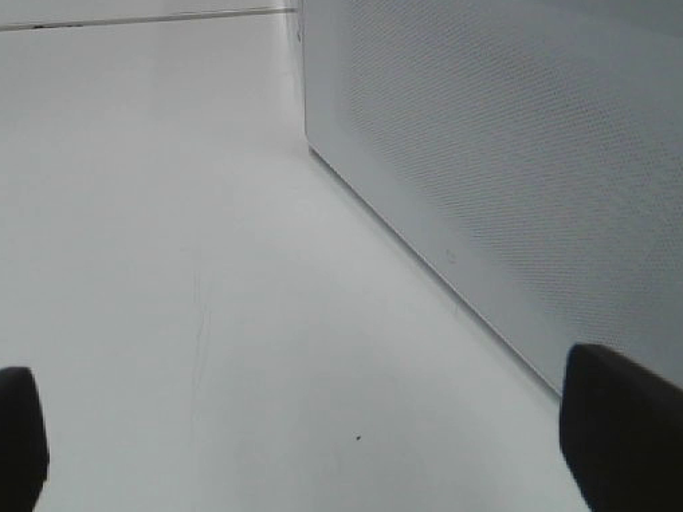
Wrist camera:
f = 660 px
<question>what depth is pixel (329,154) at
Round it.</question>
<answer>51 cm</answer>
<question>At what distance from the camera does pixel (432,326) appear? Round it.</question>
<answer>43 cm</answer>
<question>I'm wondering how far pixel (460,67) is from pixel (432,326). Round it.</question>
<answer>17 cm</answer>
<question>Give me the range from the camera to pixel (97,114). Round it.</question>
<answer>57 cm</answer>
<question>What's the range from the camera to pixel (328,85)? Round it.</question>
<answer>46 cm</answer>
